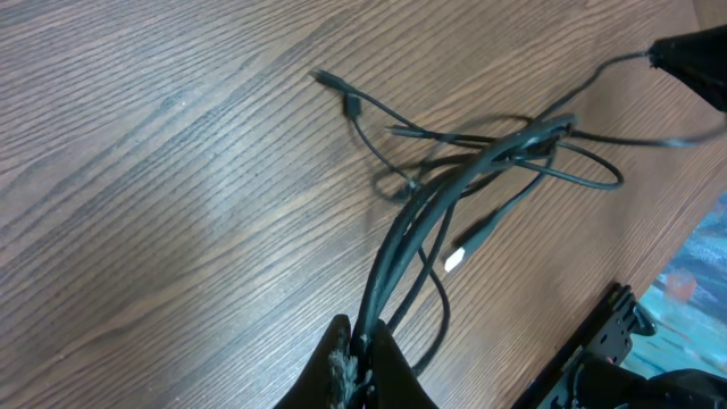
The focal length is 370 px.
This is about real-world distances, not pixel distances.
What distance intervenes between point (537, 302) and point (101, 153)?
1.599 ft

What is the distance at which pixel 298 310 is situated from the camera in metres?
0.336

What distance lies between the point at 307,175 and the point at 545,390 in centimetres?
39.6

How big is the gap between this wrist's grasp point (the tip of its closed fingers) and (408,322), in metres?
0.308

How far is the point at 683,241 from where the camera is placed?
61.0cm

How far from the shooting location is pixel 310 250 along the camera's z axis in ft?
1.115

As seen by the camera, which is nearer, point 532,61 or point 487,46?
point 487,46

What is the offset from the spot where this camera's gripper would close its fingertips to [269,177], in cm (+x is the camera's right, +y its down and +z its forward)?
(-8.2, -5.8, 22.7)

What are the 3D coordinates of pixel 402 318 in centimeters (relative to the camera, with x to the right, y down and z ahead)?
(3.9, 11.8, 38.3)

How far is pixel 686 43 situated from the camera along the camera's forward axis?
32.2 centimetres

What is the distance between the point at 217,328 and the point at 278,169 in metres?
0.144

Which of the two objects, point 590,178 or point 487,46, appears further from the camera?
point 590,178

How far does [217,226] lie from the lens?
1.003 ft

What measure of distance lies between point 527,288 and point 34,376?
0.480 meters

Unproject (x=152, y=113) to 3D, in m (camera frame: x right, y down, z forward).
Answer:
(-0.164, -0.071, 0.284)

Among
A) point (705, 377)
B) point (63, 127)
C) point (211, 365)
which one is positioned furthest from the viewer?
point (705, 377)

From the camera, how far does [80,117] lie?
0.867 feet

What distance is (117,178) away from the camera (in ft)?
0.902

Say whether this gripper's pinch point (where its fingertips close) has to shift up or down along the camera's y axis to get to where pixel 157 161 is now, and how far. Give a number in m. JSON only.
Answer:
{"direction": "up", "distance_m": 0.067}

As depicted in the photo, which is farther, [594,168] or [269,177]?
[594,168]

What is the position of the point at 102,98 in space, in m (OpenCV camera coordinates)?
(-0.193, -0.079, 0.270)

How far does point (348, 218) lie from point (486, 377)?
0.863 ft

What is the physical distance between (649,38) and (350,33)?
1.635ft

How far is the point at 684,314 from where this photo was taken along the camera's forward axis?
983 mm

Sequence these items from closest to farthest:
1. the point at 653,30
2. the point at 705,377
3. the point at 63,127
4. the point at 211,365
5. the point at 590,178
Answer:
the point at 63,127 < the point at 211,365 < the point at 705,377 < the point at 590,178 < the point at 653,30

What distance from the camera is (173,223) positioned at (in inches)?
11.48

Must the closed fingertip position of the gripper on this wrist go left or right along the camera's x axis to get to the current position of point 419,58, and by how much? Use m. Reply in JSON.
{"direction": "right", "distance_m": 0.058}
